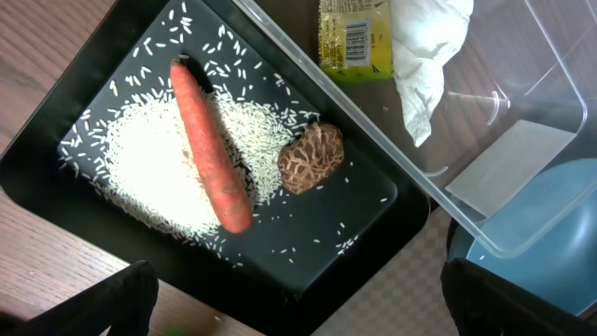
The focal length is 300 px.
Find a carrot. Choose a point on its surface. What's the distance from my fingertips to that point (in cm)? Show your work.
Where the fingertips would meet: at (297, 275), depth ≈ 9.5 cm
Carrot: at (227, 194), depth ≈ 22.9 cm
Forward = object depth - fingertip depth = 22.9 - 9.5 = 13.4 cm
Right of the fingertips ≈ -5.5 cm
Down from the fingertips ≈ -1.4 cm
Straight-line distance = √(forward² + right² + down²) = √(13.4² + (-5.5)² + (-1.4)²) = 14.6 cm
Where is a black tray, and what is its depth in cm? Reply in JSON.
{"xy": [281, 295], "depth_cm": 30.8}
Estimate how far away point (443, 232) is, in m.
0.31
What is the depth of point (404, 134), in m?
0.27
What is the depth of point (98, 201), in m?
0.24
